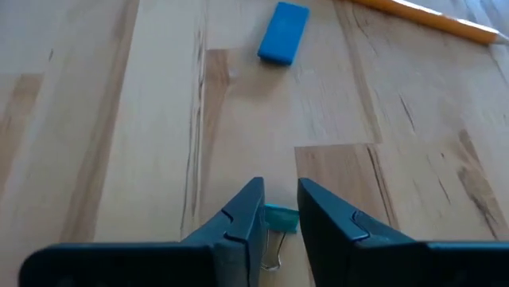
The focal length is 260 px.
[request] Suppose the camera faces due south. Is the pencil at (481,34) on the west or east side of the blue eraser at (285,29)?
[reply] west
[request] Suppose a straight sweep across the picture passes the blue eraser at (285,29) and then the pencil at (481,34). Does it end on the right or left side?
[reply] right
